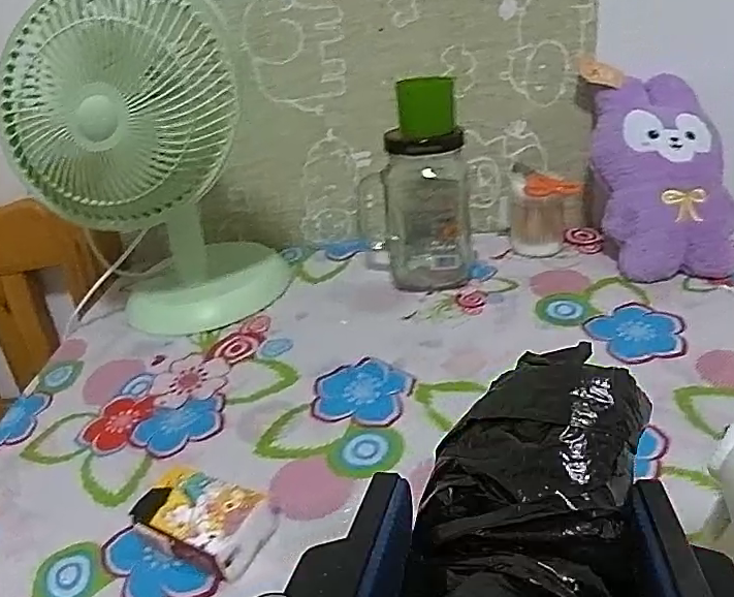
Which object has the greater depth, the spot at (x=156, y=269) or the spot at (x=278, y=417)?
I think the spot at (x=156, y=269).
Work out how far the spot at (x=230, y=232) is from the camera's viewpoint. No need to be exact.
The spot at (x=230, y=232) sits about 73 centimetres away.
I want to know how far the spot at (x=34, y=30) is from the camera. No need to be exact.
Its depth is about 41 centimetres.
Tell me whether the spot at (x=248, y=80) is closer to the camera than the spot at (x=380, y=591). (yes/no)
No.
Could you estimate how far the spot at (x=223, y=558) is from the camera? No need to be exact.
30 centimetres from the camera.
